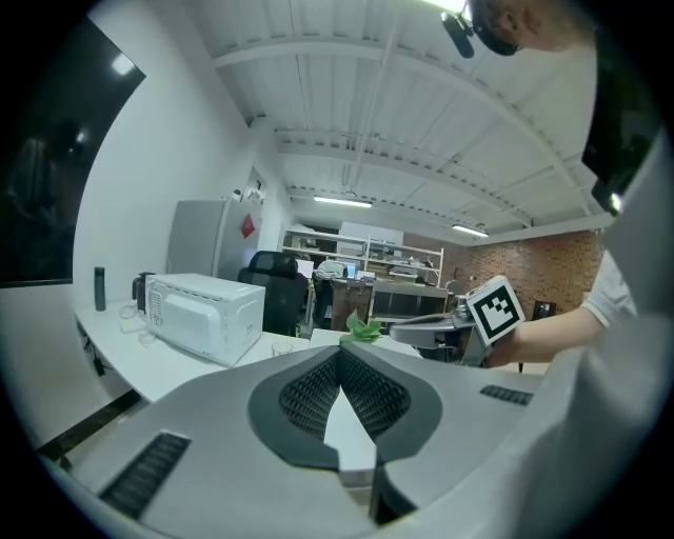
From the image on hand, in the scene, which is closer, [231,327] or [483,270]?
[231,327]

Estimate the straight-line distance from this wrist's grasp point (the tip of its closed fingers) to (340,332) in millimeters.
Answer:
947

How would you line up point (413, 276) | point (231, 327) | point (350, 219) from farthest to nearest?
point (350, 219)
point (413, 276)
point (231, 327)

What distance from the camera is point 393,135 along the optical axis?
160.7 centimetres

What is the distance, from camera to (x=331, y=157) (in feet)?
6.604

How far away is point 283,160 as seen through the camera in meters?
2.267

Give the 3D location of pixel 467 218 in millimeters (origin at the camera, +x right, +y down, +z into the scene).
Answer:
(3366, -1278, 3399)

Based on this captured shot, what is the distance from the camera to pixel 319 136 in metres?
1.823

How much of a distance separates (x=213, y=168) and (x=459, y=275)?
256.33 inches

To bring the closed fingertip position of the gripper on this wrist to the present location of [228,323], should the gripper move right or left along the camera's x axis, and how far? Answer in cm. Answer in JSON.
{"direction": "left", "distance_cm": 35.1}

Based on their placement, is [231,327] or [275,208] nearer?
[231,327]

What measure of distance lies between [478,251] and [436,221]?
6.286 feet

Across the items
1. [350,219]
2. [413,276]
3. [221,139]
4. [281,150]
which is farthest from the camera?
[350,219]

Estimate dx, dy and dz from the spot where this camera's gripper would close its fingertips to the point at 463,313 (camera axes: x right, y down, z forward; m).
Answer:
(0.168, 0.012, 0.075)

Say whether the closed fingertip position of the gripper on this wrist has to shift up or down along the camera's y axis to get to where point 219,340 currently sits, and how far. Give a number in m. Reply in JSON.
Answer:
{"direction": "down", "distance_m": 0.183}

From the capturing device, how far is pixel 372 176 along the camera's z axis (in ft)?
8.714

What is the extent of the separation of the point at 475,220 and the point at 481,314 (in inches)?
193.24

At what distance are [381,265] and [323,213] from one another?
79.91 inches

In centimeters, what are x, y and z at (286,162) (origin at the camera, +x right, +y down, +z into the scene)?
(-93.4, -189.5, 249.5)

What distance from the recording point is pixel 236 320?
0.461 metres

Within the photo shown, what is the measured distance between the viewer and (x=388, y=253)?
396.6cm

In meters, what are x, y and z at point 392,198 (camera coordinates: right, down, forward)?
(1.237, -1.587, 3.390)

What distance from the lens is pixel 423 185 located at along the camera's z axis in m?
2.593

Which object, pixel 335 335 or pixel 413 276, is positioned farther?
pixel 413 276

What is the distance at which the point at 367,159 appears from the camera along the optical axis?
2039 millimetres

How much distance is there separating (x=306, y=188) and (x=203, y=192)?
270.7 cm

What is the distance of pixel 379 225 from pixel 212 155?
3875mm
